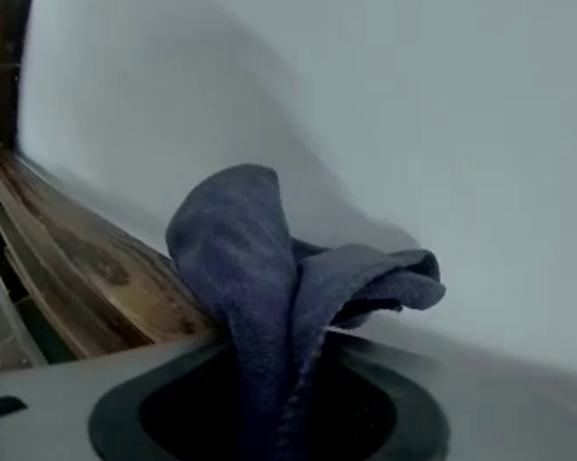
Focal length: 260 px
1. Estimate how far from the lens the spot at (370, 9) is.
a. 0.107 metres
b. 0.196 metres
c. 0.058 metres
a
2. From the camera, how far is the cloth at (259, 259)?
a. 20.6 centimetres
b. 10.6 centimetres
b
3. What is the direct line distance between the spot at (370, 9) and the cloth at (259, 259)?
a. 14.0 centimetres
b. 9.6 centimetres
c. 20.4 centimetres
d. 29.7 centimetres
a
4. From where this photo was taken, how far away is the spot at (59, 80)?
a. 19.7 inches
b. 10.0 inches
b
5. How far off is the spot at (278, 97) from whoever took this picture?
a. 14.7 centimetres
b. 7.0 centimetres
a
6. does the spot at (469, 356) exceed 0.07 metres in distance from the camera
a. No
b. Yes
b
